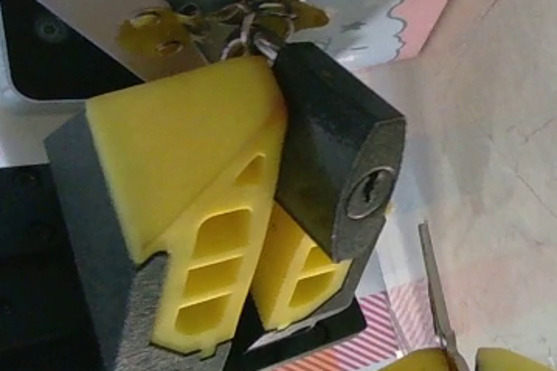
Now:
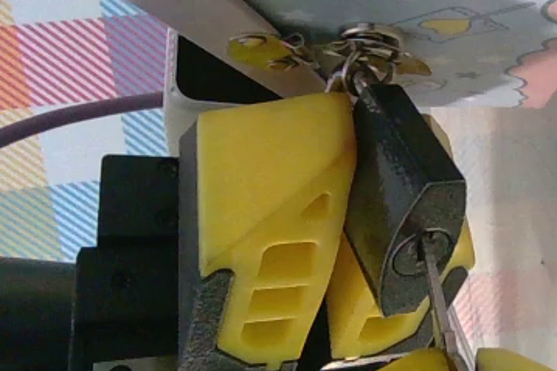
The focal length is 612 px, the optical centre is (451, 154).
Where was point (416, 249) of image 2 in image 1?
moved
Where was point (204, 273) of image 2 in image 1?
moved
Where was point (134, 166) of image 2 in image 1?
moved
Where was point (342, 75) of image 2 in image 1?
moved
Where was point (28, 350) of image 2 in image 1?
out of view
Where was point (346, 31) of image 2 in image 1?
moved
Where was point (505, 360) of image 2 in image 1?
on the gripper
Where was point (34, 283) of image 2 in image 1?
out of view
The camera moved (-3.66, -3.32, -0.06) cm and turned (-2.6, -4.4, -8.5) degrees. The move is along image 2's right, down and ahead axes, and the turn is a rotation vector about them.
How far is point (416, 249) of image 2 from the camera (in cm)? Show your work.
Same point in image 1: it moved, so can't triangulate
Depth by eye: about 10.4 cm
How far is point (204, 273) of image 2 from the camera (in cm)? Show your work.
Same point in image 1: it moved, so can't triangulate
Depth by eye: about 11.0 cm
